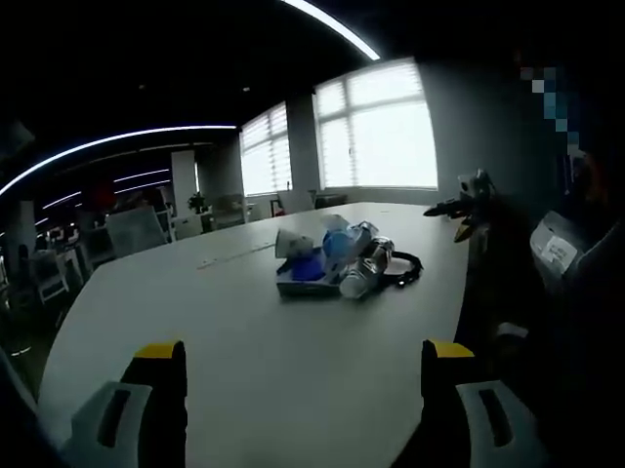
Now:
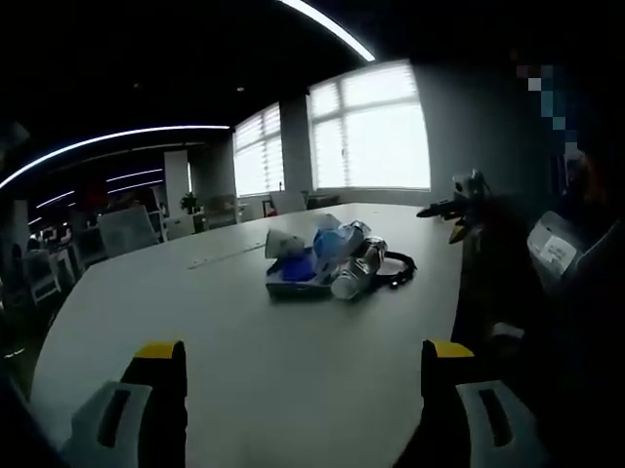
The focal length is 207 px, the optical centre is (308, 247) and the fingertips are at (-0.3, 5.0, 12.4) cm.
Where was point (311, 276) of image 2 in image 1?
[320, 276]
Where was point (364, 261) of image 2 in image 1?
[372, 261]
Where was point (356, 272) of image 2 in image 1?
[364, 271]
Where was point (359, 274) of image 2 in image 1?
[367, 274]
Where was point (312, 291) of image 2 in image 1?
[322, 290]
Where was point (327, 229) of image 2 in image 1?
[336, 230]
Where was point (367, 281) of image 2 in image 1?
[375, 280]
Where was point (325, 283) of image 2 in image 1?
[334, 282]
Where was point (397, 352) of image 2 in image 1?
[401, 352]
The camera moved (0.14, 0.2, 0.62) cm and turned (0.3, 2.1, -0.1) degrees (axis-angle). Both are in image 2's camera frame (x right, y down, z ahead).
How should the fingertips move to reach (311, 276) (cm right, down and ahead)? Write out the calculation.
In image 1: (320, 276)
Lens distortion: small
Corrected for the turn = (320, 276) rotated by (-0.3, -2.1, 0.1) degrees = (312, 277)
Disparity in x = 312 - 311 = 1 px, too small to triangulate
Depth ~ 37.6 cm
Right of the camera = (x - centre x) * depth / focal length = (311 - 308) * 37.6 / 207 = 0.5 cm
Down from the camera = (y - centre y) * depth / focal length = (276 - 247) * 37.6 / 207 = 5.3 cm
From the fingertips = (right, down, depth) - fingertips = (0.5, 5.3, 37.6) - (-0.3, 5.0, 12.4) = (0.8, 0.3, 25.2) cm
Between the fingers? no
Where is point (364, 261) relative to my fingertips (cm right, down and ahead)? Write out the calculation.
In image 1: (372, 261)
Lens distortion: small
Corrected for the turn = (372, 261) rotated by (-0.3, -2.1, 0.1) degrees = (364, 262)
Disparity in y = 262 - 261 = 1 px, too small to triangulate
Depth ~ 33.3 cm
Right of the camera ~ 9.4 cm
Down from the camera ~ 2.4 cm
From the fingertips = (right, down, depth) - fingertips = (9.4, 2.4, 33.3) - (-0.3, 5.0, 12.4) = (9.7, -2.6, 20.9) cm
Between the fingers? no
